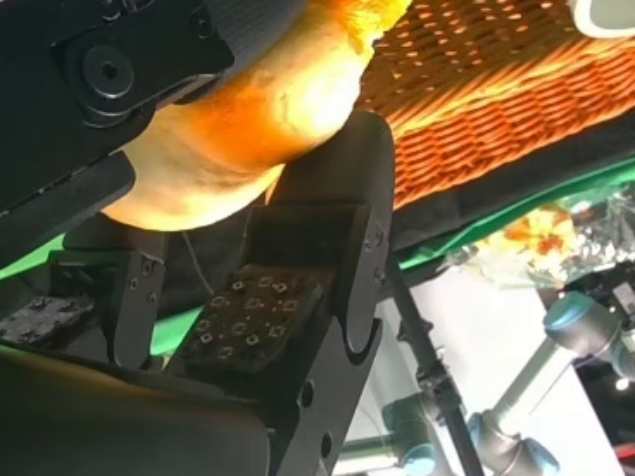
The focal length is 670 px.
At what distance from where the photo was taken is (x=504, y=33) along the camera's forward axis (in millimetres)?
265

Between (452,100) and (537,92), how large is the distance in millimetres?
221

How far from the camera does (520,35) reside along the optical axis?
0.262m

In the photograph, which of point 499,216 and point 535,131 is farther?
point 499,216

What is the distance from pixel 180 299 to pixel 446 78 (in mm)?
683

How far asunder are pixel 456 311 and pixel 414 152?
158.8 cm

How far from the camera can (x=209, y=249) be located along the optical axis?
0.891 metres

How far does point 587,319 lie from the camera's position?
152.1 centimetres

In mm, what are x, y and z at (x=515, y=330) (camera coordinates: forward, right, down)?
(1975, 570, 268)

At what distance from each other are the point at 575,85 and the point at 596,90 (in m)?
0.015

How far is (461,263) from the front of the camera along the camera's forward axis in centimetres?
109.8

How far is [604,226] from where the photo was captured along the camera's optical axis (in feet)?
3.389

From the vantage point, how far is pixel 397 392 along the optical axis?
164.9cm

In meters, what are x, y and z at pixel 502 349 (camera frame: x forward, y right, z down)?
(1.962, 0.532, 0.321)

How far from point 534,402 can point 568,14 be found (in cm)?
148.8

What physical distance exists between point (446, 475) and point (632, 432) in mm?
4184

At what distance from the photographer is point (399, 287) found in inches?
35.30

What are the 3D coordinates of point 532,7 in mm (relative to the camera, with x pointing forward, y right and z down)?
(270, 85, -91)

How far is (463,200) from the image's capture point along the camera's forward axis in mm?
949
